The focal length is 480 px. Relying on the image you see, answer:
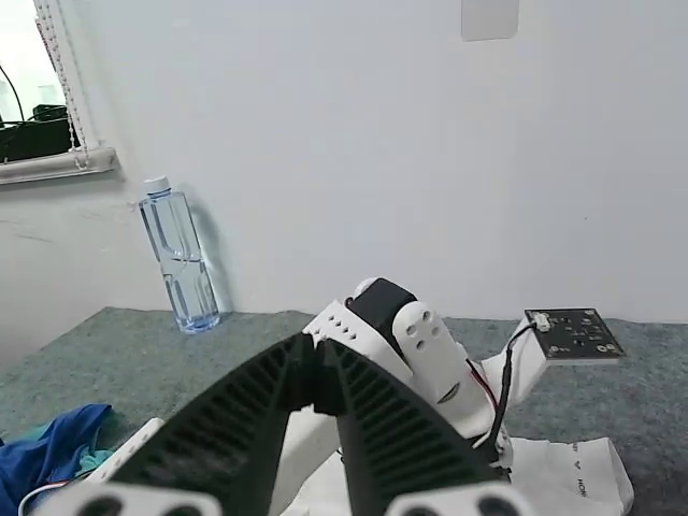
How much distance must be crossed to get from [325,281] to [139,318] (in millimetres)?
339

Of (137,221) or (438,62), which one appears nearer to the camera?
(438,62)

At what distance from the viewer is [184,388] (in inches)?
23.14

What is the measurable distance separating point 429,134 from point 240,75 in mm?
257

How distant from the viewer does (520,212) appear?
57.6 cm

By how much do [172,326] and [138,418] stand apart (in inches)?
9.13

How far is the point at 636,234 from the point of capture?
1.784 feet

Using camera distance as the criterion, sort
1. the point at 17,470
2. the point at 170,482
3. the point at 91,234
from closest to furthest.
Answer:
1. the point at 170,482
2. the point at 17,470
3. the point at 91,234

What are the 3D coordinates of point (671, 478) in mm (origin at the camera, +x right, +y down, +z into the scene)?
(238, 165, 361)

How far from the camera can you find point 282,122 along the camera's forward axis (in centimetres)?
63.1

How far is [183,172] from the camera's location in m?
0.71

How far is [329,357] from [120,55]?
2.308ft

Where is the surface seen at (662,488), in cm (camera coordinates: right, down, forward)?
(22.7, 17.0, 35.6)

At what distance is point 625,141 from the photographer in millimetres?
513

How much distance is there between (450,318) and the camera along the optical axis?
645mm

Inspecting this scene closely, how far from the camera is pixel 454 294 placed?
2.118 ft

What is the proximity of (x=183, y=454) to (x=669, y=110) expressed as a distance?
0.56m

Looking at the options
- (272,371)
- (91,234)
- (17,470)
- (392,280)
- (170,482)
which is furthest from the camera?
(91,234)

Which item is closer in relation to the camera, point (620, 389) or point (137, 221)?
point (620, 389)

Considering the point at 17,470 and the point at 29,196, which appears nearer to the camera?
the point at 17,470

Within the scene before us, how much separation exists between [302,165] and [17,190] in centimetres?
55.1

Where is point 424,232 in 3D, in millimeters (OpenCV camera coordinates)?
(90, -33, 626)

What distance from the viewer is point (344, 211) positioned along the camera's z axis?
0.65 meters
